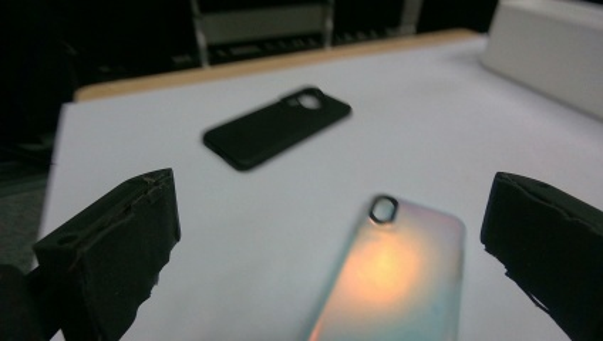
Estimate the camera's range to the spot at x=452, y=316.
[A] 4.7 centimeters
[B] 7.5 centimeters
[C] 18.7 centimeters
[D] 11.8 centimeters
C
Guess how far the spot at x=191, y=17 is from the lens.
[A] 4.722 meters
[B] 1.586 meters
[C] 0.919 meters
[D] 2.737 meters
B
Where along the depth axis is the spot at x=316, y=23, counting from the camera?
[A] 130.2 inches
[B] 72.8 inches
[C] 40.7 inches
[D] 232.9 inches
B
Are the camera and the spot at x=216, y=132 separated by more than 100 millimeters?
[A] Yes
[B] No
A
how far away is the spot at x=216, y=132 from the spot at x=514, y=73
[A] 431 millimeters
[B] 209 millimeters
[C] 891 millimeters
A
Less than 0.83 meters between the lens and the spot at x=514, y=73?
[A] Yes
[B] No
A
